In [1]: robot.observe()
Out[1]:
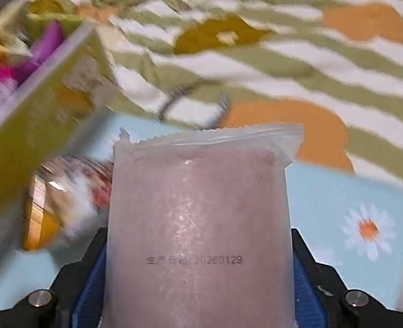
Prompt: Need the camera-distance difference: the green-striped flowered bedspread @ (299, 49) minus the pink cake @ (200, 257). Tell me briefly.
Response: Approximately 59.7 centimetres.

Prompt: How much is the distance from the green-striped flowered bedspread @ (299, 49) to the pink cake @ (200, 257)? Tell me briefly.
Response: Best guess: 70.6 centimetres.

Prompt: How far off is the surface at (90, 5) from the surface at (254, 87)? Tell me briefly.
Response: ~84.1 centimetres

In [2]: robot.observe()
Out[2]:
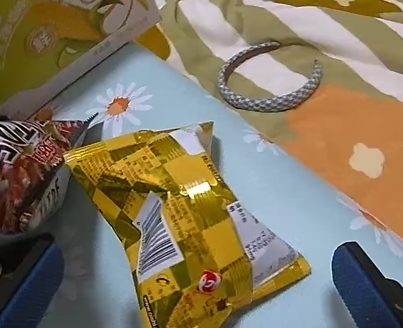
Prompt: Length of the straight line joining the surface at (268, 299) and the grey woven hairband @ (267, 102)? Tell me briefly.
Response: Approximately 31.9 centimetres.

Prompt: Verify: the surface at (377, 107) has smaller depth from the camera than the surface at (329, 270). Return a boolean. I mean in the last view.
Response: False

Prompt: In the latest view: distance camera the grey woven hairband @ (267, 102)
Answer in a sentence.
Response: Its depth is about 42.5 centimetres.

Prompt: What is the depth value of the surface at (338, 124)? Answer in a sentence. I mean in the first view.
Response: It's roughly 57.8 centimetres from the lens.

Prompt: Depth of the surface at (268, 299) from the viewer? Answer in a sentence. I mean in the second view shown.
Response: Its depth is about 15.2 centimetres.

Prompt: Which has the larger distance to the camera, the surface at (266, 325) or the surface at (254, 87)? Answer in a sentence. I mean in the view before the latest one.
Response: It would be the surface at (254, 87).

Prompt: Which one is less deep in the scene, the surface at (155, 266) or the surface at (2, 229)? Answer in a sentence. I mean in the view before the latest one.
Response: The surface at (155, 266) is the nearer one.

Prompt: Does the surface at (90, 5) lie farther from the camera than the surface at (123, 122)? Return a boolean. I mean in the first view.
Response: True

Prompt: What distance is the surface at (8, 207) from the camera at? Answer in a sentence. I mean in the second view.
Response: It's roughly 14.0 centimetres from the lens.

